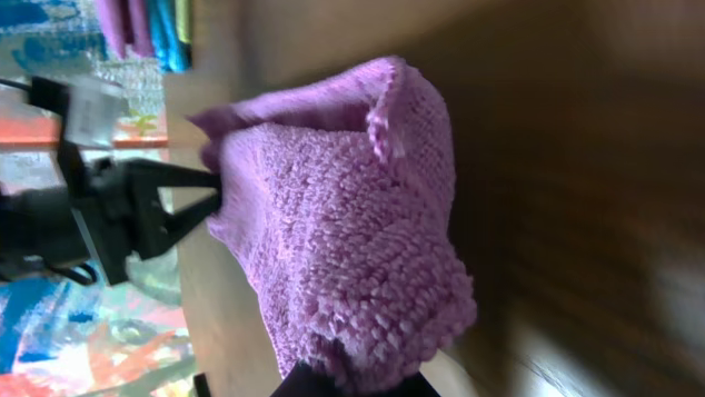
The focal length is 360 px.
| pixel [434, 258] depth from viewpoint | 8 cm |
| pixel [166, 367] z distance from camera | 133 cm |
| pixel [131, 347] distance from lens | 124 cm |
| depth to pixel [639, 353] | 7 cm |
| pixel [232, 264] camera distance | 36 cm |
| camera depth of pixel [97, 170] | 25 cm |
